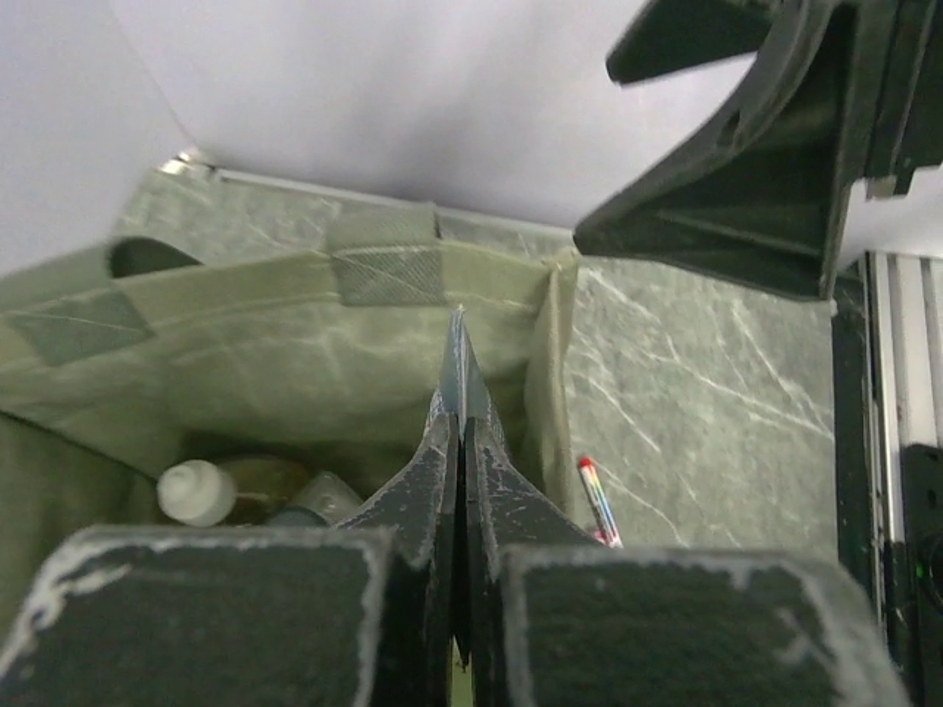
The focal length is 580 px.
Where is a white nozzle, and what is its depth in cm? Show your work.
Pixel: (195, 489)
Edge pixels: (163, 476), (230, 509)
Apparent size = sqrt((230 - 163)**2 + (509 - 476)**2) = 75 px
Physical size ~ 3.7 cm
Distance = focal length * physical size / apparent size = 580 * 3.7 / 75 = 28.6 cm
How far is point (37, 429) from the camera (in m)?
0.25
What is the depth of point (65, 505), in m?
0.26
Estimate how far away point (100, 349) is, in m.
0.22
